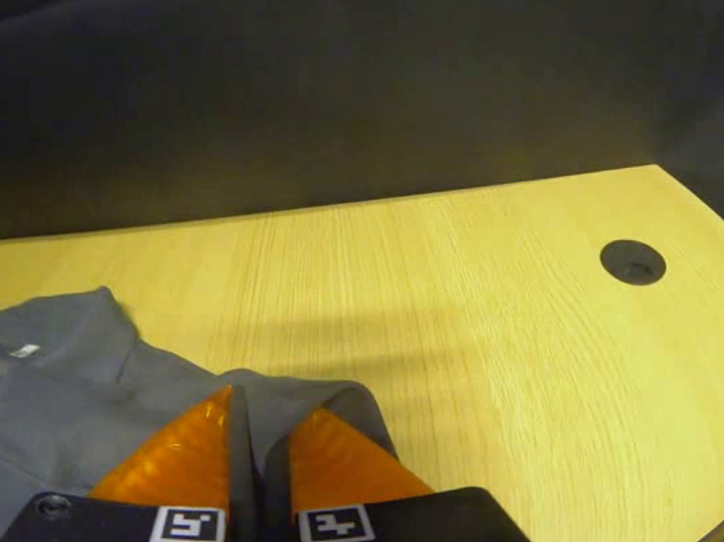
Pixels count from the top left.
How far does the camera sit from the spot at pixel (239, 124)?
277 mm
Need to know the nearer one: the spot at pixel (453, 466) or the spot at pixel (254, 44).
the spot at pixel (453, 466)
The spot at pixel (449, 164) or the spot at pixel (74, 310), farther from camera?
the spot at pixel (449, 164)
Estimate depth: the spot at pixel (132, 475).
83 mm
